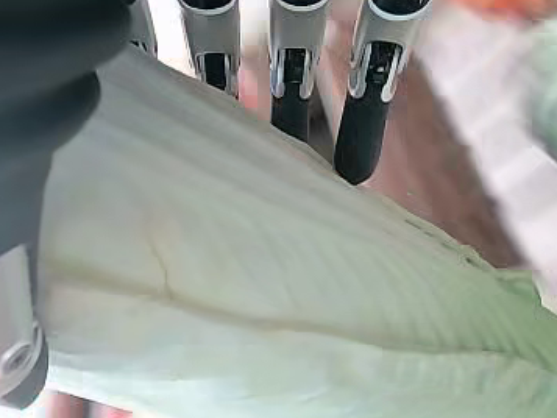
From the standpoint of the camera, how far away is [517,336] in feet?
0.500

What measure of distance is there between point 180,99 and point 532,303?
0.404 feet

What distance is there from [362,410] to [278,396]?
2.7 centimetres

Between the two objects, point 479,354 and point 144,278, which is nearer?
point 144,278

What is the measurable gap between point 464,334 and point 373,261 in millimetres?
39

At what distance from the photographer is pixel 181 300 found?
0.325 feet

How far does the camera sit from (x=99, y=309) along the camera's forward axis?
0.094 metres

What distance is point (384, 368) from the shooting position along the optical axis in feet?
0.416

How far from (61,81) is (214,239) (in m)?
0.049

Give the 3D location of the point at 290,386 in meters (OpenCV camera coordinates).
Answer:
(0.003, 0.043, 0.116)

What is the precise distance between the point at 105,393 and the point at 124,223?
4.2 cm

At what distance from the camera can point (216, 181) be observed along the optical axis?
10.6cm

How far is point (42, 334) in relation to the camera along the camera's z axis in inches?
3.61

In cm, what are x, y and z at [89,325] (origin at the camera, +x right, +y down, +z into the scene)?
(-3.7, 2.3, 9.4)

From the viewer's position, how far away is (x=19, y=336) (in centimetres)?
8.2

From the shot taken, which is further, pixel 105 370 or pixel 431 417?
pixel 431 417

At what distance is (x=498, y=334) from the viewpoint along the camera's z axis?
0.492ft

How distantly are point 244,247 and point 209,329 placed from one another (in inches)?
0.76

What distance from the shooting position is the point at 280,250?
113 mm

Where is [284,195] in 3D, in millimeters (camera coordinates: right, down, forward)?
(1, -3, 117)

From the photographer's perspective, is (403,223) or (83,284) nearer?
(83,284)
